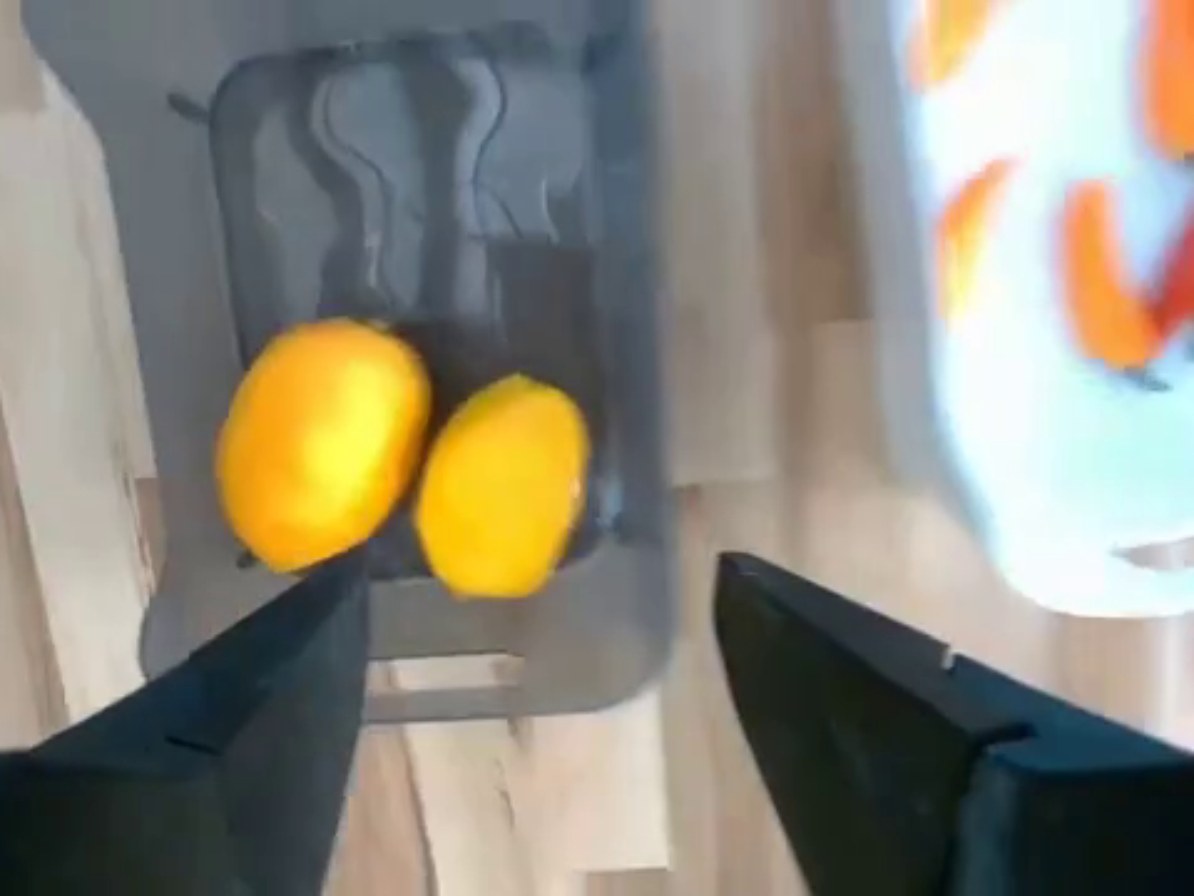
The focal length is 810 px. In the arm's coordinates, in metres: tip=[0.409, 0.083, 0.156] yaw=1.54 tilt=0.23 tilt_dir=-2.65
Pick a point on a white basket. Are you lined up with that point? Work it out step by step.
White basket: pixel (1083, 464)
Going straight down, the gripper lands at: (569, 446)
Offset right in the image ≈ 0.155 m
Offset up in the image ≈ -0.007 m
Image right, in the arm's axes = (cos(yaw), sin(yaw)) = (cos(1.54), sin(1.54)) = (0.031, 1.000)
Image up, in the arm's axes = (-sin(yaw), cos(yaw)) = (-1.000, 0.031)
Move = offset right * image right + offset up * image up = 0.155 * (0.031, 1.000) + (-0.007) * (-1.000, 0.031) = (0.012, 0.155) m
Target = tip + move = (0.409, 0.083) + (0.012, 0.155) = (0.421, 0.238) m
Length of the move = sqrt(0.012^2 + 0.155^2) = 0.155 m
Lined up (within 0.02 m)? 0.155 >= 0.02, so no
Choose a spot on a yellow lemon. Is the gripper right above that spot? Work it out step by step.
Yellow lemon: pixel (322, 436)
Going straight down, the gripper lands at: (569, 446)
Offset right in the image ≈ -0.067 m
Offset up in the image ≈ 0.003 m
Image right, in the arm's axes = (cos(yaw), sin(yaw)) = (cos(1.54), sin(1.54)) = (0.031, 1.000)
Image up, in the arm's axes = (-sin(yaw), cos(yaw)) = (-1.000, 0.031)
Move = offset right * image right + offset up * image up = -0.067 * (0.031, 1.000) + 0.003 * (-1.000, 0.031) = (-0.005, -0.067) m
Target = tip + move = (0.409, 0.083) + (-0.005, -0.067) = (0.404, 0.016) m
Length of the move = sqrt((-0.005)^2 + (-0.067)^2) = 0.067 m
Lined up (within 0.02 m)? 0.067 >= 0.02, so no
